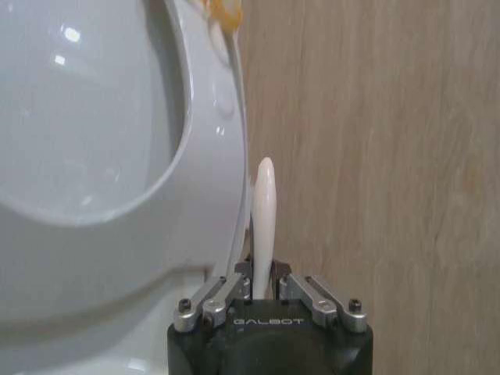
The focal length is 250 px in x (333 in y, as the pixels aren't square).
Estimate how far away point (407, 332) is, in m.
0.42
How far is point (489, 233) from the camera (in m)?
0.37
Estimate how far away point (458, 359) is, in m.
0.37
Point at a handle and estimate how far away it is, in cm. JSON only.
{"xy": [263, 226], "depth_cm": 20.5}
